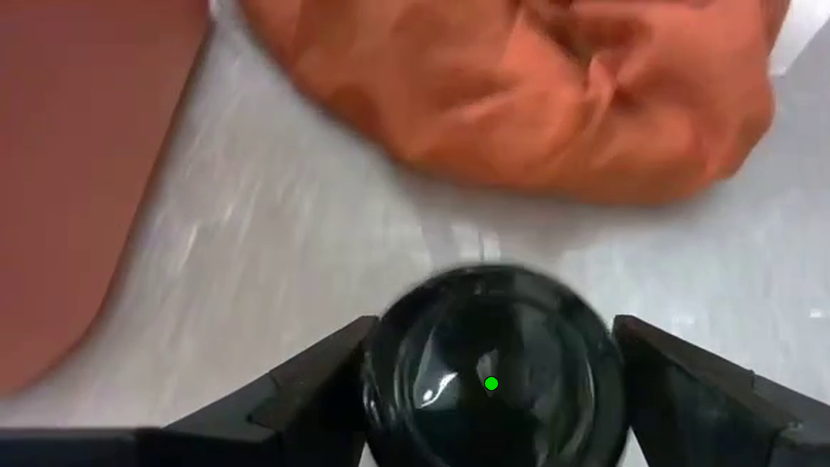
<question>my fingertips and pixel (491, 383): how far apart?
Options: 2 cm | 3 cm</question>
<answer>3 cm</answer>
